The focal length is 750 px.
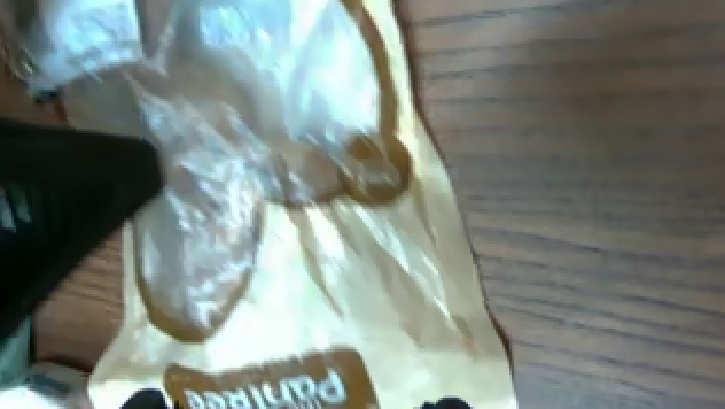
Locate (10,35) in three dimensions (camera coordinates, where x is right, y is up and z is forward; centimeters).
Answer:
(-11.3, 5.4, 22.9)

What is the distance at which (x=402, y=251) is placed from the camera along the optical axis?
237 millimetres

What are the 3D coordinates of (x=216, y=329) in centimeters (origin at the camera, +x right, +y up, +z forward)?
(-5.0, -4.2, 25.4)

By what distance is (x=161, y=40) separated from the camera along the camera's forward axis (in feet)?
0.737

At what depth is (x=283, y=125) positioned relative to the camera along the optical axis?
0.740 feet

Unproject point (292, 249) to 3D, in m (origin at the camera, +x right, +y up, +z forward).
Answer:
(-0.023, -0.014, 0.239)

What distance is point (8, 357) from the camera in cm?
30.7

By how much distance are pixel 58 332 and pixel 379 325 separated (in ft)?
0.507

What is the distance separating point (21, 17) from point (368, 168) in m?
0.119

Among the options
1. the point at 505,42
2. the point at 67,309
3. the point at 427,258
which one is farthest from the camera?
the point at 67,309

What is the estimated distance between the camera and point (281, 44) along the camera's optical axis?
21.7 cm

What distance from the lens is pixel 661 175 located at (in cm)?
21.3

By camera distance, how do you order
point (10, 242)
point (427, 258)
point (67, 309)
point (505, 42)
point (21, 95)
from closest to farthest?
1. point (10, 242)
2. point (505, 42)
3. point (427, 258)
4. point (21, 95)
5. point (67, 309)

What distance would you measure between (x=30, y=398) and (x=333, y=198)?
0.160 m

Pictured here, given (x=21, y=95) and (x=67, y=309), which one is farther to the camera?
(x=67, y=309)

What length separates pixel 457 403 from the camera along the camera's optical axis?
0.092 meters

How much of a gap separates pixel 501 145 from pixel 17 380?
0.726 feet

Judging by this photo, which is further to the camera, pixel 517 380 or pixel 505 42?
pixel 517 380

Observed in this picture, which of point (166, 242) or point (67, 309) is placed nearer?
point (166, 242)

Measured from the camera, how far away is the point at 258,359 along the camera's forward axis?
0.829 feet

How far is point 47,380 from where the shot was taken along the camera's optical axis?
0.307 metres

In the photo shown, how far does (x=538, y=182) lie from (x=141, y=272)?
13.9 cm

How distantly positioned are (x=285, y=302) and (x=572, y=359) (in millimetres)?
92
